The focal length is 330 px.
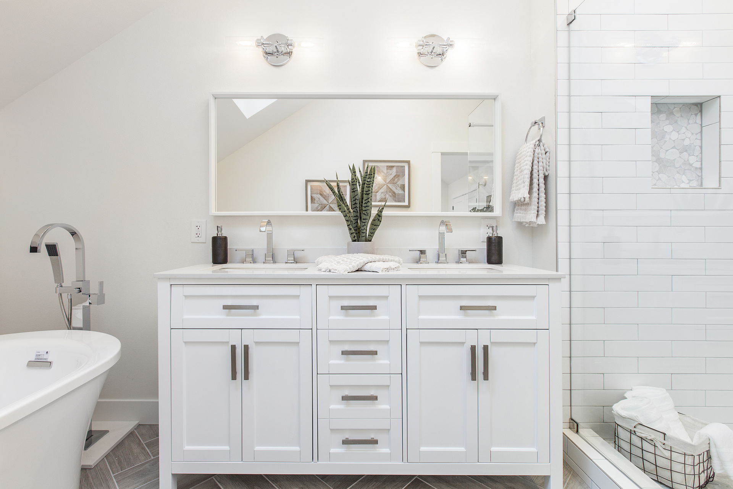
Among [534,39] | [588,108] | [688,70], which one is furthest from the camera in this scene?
[534,39]

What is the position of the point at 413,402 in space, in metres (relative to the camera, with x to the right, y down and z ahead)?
(0.18, 0.62, 1.29)

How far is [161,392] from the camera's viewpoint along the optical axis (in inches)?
51.2

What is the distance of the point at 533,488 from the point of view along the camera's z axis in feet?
4.50

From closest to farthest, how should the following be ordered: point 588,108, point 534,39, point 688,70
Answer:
1. point 688,70
2. point 588,108
3. point 534,39

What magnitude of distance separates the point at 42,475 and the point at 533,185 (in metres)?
2.20

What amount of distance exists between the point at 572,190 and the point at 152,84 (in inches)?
90.8

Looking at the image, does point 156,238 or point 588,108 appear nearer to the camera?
point 588,108

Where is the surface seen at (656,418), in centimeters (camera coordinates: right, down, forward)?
(109, 65, 124)

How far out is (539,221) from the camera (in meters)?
1.67

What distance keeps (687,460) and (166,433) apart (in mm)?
1877

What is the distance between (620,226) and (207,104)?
2.13 meters

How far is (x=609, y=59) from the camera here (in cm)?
138

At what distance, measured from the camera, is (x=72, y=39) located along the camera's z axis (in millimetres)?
1747

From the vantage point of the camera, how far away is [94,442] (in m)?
1.65

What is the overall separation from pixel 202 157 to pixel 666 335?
2.28 m

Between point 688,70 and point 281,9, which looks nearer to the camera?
point 688,70

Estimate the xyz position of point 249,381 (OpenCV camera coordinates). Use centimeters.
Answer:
(-46, 54, 130)

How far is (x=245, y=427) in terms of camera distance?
1.30 metres

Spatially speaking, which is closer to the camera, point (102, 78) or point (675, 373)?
point (675, 373)

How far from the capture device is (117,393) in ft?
6.09

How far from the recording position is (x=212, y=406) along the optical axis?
1.30m

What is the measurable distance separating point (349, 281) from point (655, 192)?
1177mm
